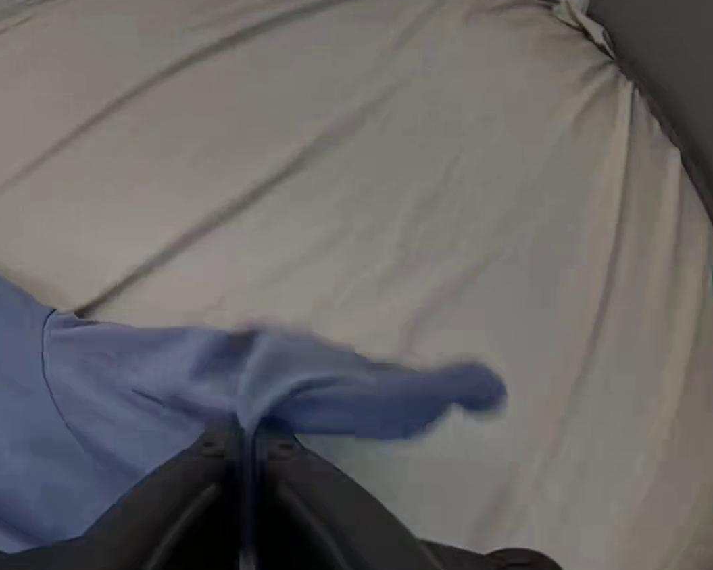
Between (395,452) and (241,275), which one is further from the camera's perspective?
(241,275)

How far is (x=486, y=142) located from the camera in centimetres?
40.0

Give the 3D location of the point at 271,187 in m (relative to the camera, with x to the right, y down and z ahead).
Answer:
(-0.073, -0.086, 0.325)

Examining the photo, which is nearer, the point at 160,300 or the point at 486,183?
the point at 160,300

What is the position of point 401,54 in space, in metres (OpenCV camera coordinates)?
(0.081, -0.320, 0.486)

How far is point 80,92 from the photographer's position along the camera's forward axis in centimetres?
37.8

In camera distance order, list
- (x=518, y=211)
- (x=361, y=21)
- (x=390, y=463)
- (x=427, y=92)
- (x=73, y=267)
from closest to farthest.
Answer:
(x=390, y=463) → (x=73, y=267) → (x=518, y=211) → (x=427, y=92) → (x=361, y=21)

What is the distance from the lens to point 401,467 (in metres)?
0.230

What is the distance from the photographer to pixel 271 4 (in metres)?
0.556

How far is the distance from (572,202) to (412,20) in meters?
0.425

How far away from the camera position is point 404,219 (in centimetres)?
32.7

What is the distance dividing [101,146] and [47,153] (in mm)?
74

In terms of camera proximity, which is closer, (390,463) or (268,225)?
(390,463)

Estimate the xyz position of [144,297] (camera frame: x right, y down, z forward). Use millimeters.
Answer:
(-157, 11, 256)

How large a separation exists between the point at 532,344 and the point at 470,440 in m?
0.092

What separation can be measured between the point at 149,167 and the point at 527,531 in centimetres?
43.8

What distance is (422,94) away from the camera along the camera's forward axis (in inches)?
17.10

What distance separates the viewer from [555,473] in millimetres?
238

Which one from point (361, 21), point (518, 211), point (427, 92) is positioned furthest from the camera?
point (361, 21)

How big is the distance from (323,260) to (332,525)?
0.786 ft

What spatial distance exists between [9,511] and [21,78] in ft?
2.152

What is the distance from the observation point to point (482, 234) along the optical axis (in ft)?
1.087

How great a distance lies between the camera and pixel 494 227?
33.7 cm
